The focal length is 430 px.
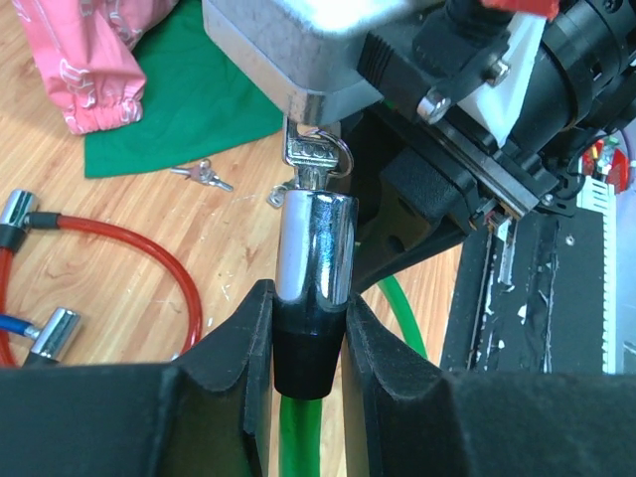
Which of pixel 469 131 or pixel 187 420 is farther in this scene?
pixel 469 131

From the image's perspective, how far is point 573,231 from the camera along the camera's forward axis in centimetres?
46.8

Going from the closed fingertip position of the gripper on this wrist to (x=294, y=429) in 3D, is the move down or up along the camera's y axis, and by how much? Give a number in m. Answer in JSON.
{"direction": "down", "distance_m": 0.033}

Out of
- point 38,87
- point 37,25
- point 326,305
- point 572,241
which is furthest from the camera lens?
point 38,87

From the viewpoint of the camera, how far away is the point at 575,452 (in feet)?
0.102

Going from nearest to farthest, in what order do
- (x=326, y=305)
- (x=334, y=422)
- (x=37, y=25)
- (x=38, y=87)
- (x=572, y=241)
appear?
(x=326, y=305)
(x=334, y=422)
(x=37, y=25)
(x=572, y=241)
(x=38, y=87)

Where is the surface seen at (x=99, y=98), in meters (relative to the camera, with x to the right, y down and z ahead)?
(-0.230, -0.147, 0.451)

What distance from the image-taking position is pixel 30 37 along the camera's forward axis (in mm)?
416

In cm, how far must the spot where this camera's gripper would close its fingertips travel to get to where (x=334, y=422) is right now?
25.1

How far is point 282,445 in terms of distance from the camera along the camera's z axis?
0.119 m

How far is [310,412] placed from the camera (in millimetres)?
119

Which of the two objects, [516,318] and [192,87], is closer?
[516,318]

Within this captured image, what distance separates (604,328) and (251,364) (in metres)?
0.449

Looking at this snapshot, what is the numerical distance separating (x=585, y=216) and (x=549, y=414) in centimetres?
53.0

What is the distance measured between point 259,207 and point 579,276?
0.341m

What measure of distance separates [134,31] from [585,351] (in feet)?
1.925

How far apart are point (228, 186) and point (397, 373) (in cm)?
40.8

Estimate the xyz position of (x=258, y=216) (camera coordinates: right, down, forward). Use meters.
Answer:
(-0.062, -0.023, 0.449)

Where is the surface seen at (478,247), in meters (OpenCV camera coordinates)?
(0.171, 0.010, 0.456)

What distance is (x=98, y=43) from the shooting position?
412mm

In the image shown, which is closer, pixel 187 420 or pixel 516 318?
pixel 187 420

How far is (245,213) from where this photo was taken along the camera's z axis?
0.449 meters

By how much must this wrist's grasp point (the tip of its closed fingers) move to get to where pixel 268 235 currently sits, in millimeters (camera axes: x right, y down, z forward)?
(-49, -24, 290)

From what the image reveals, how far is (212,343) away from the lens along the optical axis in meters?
0.093

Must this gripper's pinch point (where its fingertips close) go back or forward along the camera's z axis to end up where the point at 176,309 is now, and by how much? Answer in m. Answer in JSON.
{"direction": "forward", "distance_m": 0.245}

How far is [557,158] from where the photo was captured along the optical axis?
494 mm

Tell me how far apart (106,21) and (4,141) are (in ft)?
0.588
